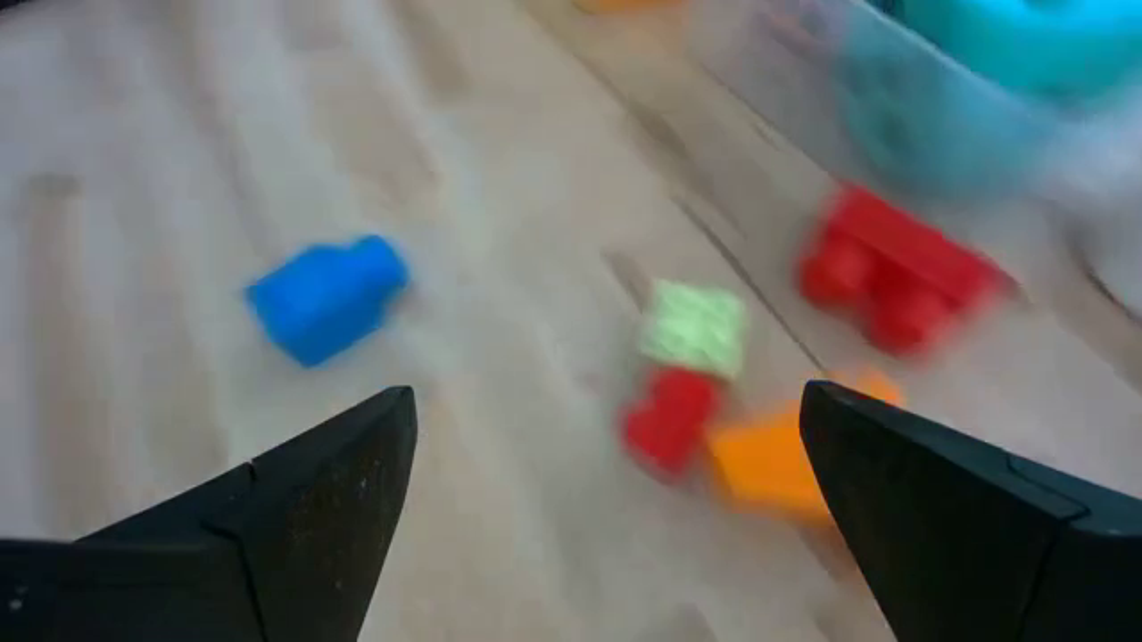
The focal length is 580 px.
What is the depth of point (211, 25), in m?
0.37
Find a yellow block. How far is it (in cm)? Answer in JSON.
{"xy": [762, 466], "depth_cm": 17.9}
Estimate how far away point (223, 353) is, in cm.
25.8
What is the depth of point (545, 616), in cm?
19.5
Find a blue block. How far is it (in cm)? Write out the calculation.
Position in the image: (318, 300)
Edges: (268, 336), (395, 253)
Size in the image = √((395 - 268)² + (336 - 253)²) = 152 px
Actual size ≈ 5.8 cm
Depth = focal length · actual size / size in the image = 580 · 5.8 / 152 = 22.1 cm
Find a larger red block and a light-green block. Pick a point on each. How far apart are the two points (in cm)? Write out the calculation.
Larger red block: pixel (885, 270), depth ≈ 21.1 cm
Light-green block: pixel (696, 320), depth ≈ 21.6 cm
Difference across the image ≈ 7.1 cm
Depth difference = 21.6 - 21.1 = 0.5 cm
Total distance = √(difference across the image² + depth difference²) = √(7.1² + 0.5²) = 7.1 cm
